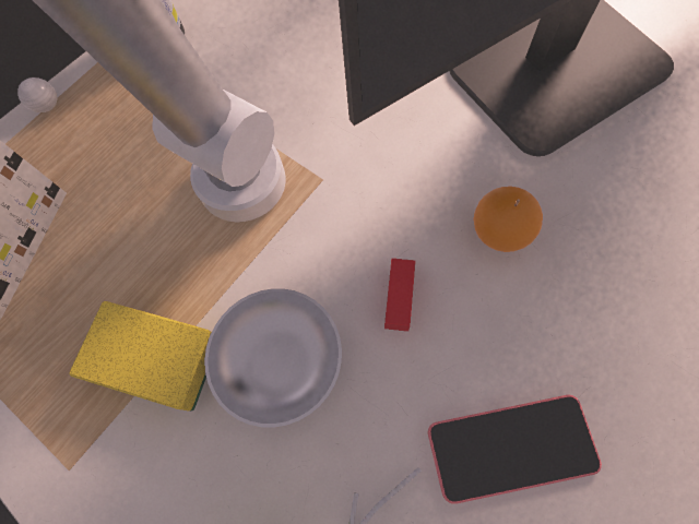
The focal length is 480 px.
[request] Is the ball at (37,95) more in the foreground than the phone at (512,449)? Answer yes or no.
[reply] No
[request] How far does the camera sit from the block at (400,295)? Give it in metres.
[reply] 0.459 metres
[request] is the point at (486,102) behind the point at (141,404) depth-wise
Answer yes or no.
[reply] Yes
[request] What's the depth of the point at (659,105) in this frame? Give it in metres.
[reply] 0.547 metres
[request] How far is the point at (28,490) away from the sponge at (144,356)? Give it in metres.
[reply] 0.162 metres
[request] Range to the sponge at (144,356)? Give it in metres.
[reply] 0.442 metres
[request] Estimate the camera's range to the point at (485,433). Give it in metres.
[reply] 0.428 metres
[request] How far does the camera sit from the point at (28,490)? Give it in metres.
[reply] 0.440 metres
